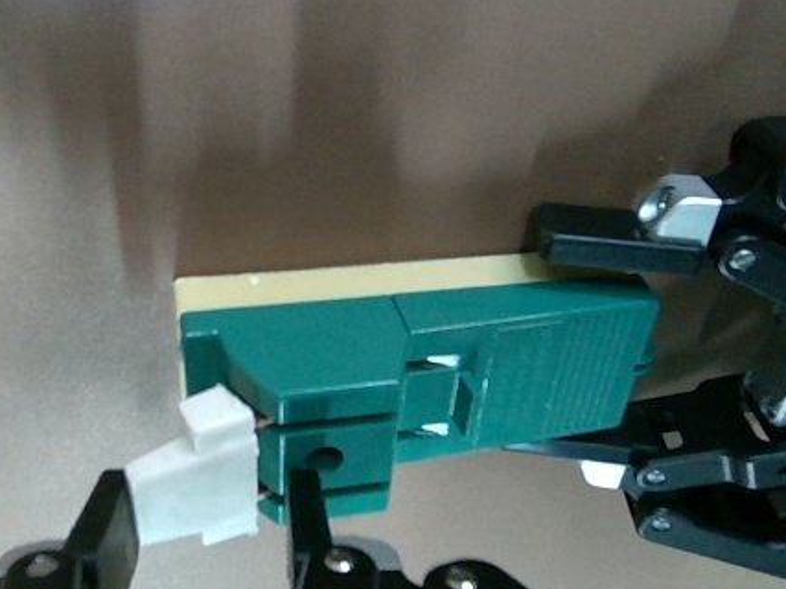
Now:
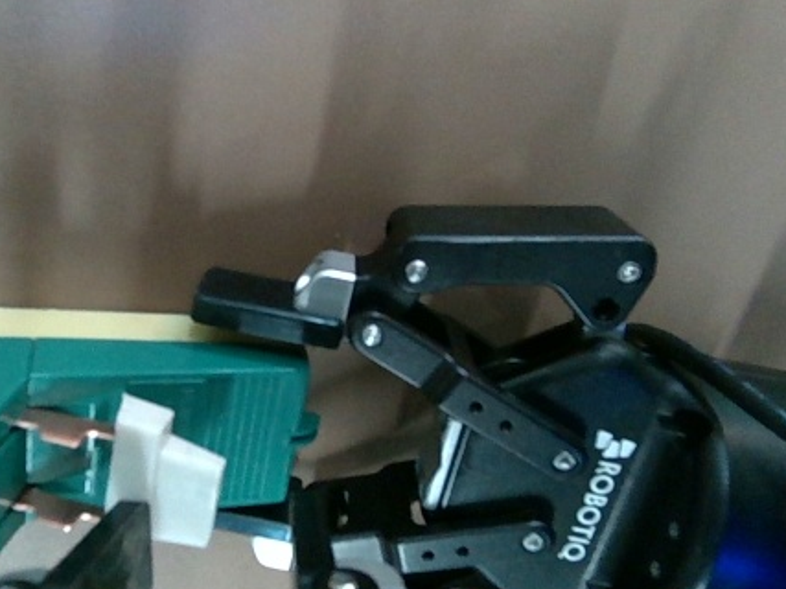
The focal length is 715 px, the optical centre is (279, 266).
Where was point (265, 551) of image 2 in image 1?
[594, 472]
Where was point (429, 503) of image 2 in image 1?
[778, 420]
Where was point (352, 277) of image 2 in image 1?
[717, 201]
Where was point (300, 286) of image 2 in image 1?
[648, 214]
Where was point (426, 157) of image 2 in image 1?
[763, 62]
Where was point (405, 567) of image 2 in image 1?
[754, 484]
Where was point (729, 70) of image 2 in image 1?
out of view
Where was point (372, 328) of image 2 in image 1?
[745, 253]
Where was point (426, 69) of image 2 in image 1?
out of view
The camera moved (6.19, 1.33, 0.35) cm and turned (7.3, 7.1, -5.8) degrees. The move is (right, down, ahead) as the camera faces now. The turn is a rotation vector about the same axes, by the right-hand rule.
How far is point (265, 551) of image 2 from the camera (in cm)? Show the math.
In image 1: (594, 472)
Lens distortion: small
With the camera's turn undone = (594, 472) rotated by (-7.3, -7.1, 5.8) degrees = (479, 590)
Parallax in x = 479 - 265 = 214 px
Pixels from centre = 479 - 279 = 200 px
Depth = (focal length * move right - pixels from centre * move ahead) / parallax = (715 * 6.19 - 200 * 0.35) / 214 = (4425.85 - 70) / 214 = 4355.85 / 214 = 20.4 cm
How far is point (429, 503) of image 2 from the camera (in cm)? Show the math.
In image 1: (778, 420)
Lens distortion: small
With the camera's turn undone = (778, 420) rotated by (-7.3, -7.1, 5.8) degrees = (651, 548)
Parallax in x = 651 - 429 = 222 px
Pixels from centre = 651 - 279 = 372 px
Depth = (focal length * move right - pixels from centre * move ahead) / parallax = (715 * 6.19 - 372 * 0.35) / 222 = (4425.85 - 130.2) / 222 = 4295.65 / 222 = 19.3 cm
